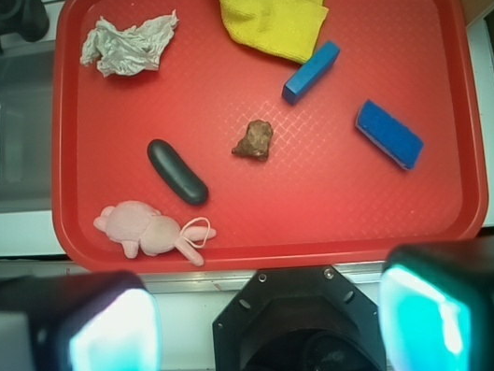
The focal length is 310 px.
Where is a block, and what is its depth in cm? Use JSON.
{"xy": [394, 139], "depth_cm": 30.1}
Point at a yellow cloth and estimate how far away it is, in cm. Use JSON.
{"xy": [274, 16], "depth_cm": 30.5}
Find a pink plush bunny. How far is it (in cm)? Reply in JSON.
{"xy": [133, 224], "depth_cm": 27.4}
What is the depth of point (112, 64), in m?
0.292
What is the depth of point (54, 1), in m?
0.325
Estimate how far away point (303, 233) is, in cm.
30.4
